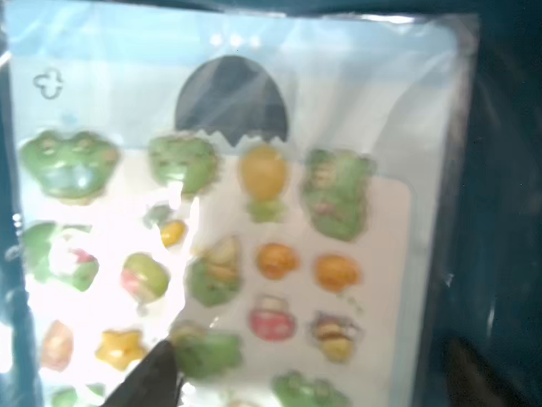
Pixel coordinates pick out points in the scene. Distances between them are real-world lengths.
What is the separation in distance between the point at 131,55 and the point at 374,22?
0.182 ft

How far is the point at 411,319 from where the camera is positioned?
0.312 feet

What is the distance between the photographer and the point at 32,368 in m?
0.114

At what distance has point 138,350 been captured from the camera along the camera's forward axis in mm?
107

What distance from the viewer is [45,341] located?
0.110 metres

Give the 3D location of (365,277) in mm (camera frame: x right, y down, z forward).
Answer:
(24, 17, 94)

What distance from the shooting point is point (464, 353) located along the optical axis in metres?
0.087

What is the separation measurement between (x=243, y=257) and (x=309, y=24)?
0.179 ft

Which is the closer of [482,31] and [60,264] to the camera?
[482,31]

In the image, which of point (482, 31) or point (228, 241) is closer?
point (482, 31)

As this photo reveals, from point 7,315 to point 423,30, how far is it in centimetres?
12.5

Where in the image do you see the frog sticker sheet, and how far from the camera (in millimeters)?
(237,198), 92 millimeters

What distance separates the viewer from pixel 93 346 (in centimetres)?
10.8

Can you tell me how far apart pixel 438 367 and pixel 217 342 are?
5.8 centimetres

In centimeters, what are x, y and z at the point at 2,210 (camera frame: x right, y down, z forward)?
(-6.5, 0.1, 10.1)

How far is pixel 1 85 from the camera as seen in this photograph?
0.090 metres

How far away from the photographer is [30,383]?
11.5 centimetres
